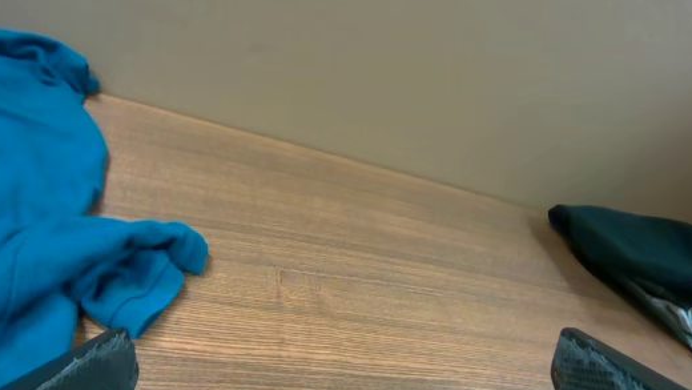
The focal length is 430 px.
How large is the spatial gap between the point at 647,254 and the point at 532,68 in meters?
0.30

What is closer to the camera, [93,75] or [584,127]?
[93,75]

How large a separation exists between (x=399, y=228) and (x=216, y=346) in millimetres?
291

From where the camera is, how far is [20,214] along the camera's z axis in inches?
11.80

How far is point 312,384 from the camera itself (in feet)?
0.98

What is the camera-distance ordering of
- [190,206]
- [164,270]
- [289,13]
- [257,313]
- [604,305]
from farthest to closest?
[604,305] → [289,13] → [190,206] → [257,313] → [164,270]

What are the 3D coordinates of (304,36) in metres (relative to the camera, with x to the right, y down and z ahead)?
(-0.053, -0.200, 0.546)

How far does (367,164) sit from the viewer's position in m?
0.66

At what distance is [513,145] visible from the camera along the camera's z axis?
0.69 metres

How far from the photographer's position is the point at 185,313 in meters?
0.31

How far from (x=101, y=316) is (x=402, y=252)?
308 millimetres

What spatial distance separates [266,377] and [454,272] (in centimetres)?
27.2

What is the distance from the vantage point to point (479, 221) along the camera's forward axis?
64.0 centimetres

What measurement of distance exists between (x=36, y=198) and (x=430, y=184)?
522mm

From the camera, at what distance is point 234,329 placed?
1.024ft

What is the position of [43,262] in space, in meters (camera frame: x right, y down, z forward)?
(-0.177, 0.040, 0.250)

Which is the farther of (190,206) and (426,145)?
(426,145)

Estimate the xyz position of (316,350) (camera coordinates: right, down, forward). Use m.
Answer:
(-0.022, 0.117, 0.323)

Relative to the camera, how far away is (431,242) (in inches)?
20.88

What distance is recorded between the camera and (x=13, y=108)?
407 mm

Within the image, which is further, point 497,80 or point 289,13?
point 497,80

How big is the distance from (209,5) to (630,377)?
1.797 feet

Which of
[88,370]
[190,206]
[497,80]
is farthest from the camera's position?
[497,80]
